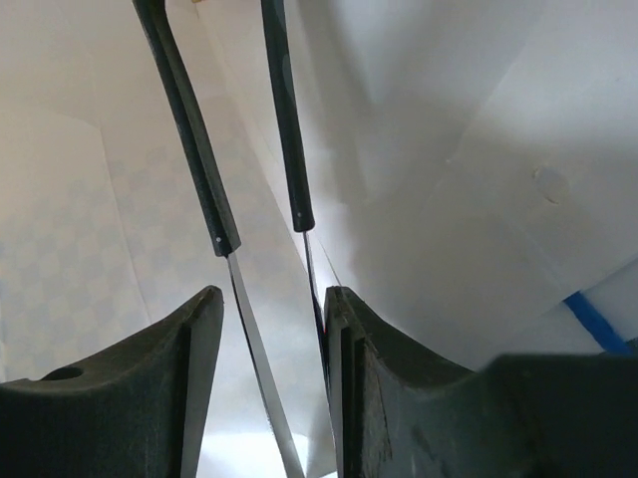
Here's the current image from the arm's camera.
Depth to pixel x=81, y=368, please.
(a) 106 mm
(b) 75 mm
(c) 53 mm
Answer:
b
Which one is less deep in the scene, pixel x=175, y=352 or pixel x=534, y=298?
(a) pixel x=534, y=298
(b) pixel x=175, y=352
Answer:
b
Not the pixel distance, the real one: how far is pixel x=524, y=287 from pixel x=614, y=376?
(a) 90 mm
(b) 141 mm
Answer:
b
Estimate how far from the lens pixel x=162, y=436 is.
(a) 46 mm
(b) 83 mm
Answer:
b
